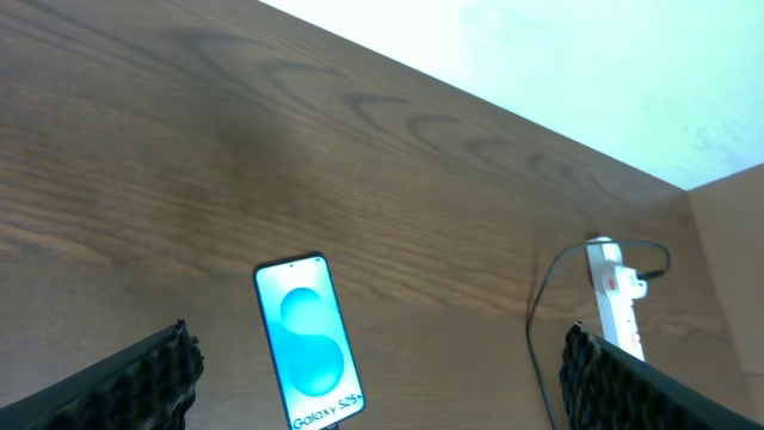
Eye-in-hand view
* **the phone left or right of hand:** left
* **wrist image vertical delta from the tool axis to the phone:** down: 207 millimetres
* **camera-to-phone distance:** 367 millimetres
